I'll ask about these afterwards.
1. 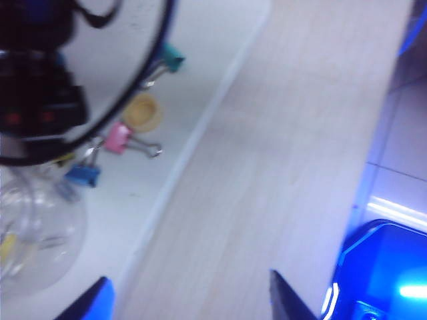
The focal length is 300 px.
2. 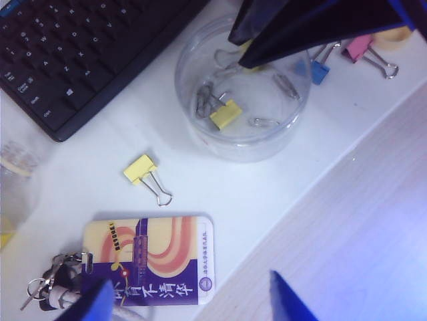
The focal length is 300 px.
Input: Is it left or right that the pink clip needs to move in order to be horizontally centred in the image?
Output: left
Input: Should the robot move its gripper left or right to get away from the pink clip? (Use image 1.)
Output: right
